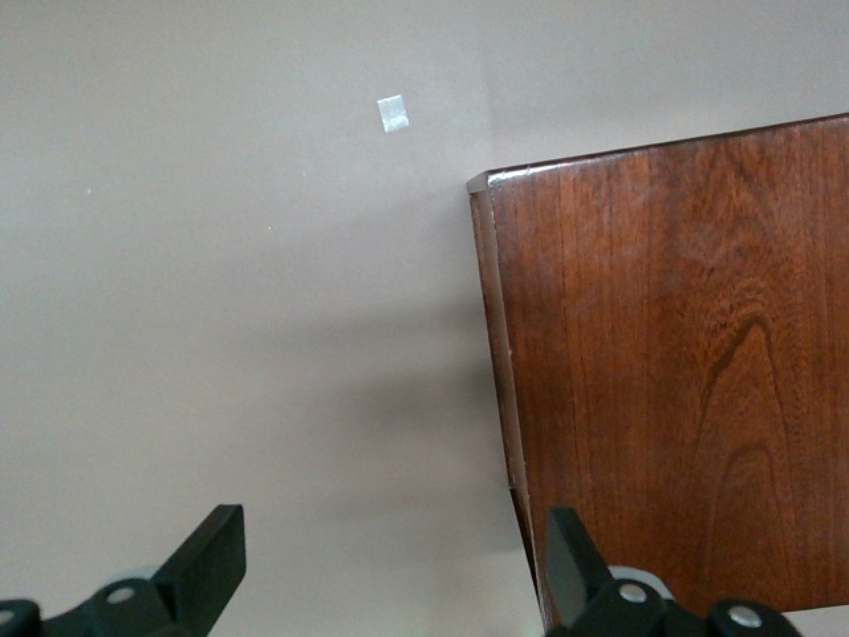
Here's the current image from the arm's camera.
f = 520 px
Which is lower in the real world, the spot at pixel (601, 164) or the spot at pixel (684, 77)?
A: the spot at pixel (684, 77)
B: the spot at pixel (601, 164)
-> A
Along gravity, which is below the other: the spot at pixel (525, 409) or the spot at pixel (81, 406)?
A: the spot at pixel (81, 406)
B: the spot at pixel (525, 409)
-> A
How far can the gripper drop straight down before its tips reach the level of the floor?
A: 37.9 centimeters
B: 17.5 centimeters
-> A
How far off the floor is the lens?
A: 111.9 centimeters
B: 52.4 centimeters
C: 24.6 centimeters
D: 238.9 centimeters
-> B
